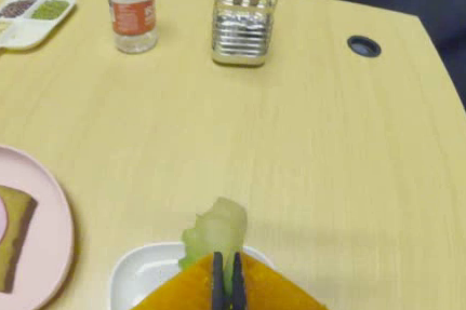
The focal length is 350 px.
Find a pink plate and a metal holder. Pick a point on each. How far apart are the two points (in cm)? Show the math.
Pink plate: at (48, 250), depth ≈ 24.2 cm
Metal holder: at (243, 18), depth ≈ 40.9 cm
Difference in the image plane ≈ 31.3 cm
Depth difference = 40.9 − 24.2 = 16.7 cm
Distance = √(difference in the image plane² + depth difference²) = √(31.3² + 16.7²) = 35.5 cm
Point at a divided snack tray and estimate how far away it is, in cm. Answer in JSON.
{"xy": [23, 18], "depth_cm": 47.3}
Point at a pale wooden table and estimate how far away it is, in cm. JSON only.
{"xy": [296, 144], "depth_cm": 36.8}
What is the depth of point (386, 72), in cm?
47.5
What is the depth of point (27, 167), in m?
0.285
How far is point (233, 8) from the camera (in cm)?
39.0
